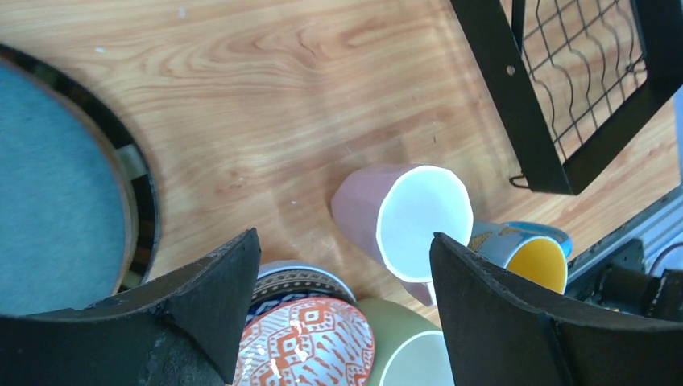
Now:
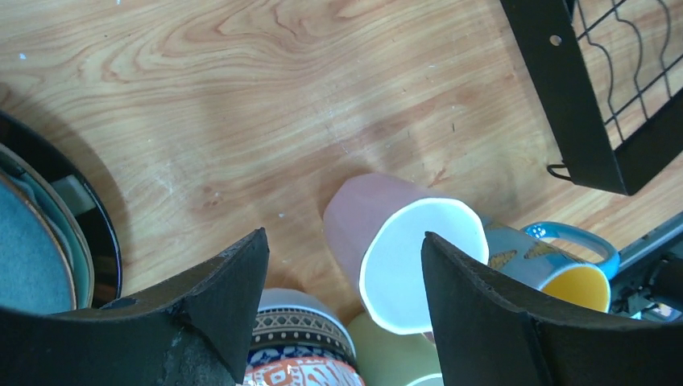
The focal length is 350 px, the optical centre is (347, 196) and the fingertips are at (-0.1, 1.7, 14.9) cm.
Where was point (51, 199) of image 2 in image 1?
[117, 161]
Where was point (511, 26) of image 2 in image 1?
[476, 62]
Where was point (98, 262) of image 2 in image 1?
[142, 225]
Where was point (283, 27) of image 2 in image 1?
[305, 48]
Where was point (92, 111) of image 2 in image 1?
[148, 98]
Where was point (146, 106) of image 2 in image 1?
[193, 99]
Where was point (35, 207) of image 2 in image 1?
[112, 160]
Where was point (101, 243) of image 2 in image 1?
[146, 207]
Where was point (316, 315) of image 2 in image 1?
[323, 274]
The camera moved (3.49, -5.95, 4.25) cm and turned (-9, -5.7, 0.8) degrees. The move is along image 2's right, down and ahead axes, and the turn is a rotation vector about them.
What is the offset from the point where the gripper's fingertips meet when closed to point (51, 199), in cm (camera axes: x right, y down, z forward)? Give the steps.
Match in image 1: (117, 161)
Lens distortion: small
Corrected for the turn = (117, 161) rotated by (9, 5.7, -0.8) degrees = (158, 111)
Shift in x = 158 - 51 = 107 px
Pixels from centre = 158 - 347 = -189 px
Depth = (focal length * move right - pixels from centre * move ahead) / shift = (350 * 3.49 - (-189) * 4.25) / 107 = (1221.5 - (-803.25)) / 107 = 2024.75 / 107 = 18.9 cm
Right of the camera ≈ -16.3 cm
Down from the camera ≈ 0.2 cm
Offset = (right, down, depth) - fingertips = (-16.3, 0.2, 18.9) - (-0.1, 1.7, 14.9) = (-16.2, -1.5, 4.0) cm
Between the fingers? no
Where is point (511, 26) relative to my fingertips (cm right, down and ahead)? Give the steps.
Match in image 1: (476, 62)
Lens distortion: small
Corrected for the turn = (476, 62) rotated by (9, 5.7, -0.8) degrees = (527, -16)
Shift in y = -16 - 26 = -42 px
Pixels from centre = -16 - 196 = -212 px
Depth = (focal length * move down - pixels from centre * move ahead) / shift = (350 * (-5.95) - (-212) * 4.25) / (-42) = (-2082.5 - (-901)) / (-42) = -1181.5 / (-42) = 28.1 cm
Right of the camera ≈ 13.3 cm
Down from the camera ≈ -13.8 cm
Offset = (right, down, depth) - fingertips = (13.3, -13.8, 28.1) - (-0.1, 1.7, 14.9) = (13.4, -15.5, 13.2) cm
Between the fingers? no
